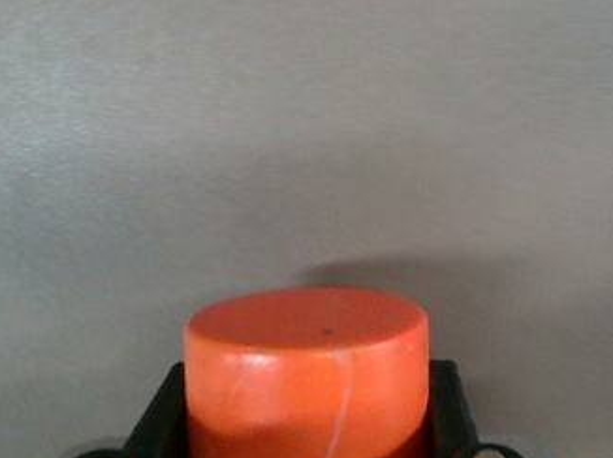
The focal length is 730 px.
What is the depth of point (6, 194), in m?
0.176
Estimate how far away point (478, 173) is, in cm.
16.5
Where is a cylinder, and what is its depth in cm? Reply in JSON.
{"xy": [309, 391], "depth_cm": 11.7}
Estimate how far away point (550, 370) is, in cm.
16.7
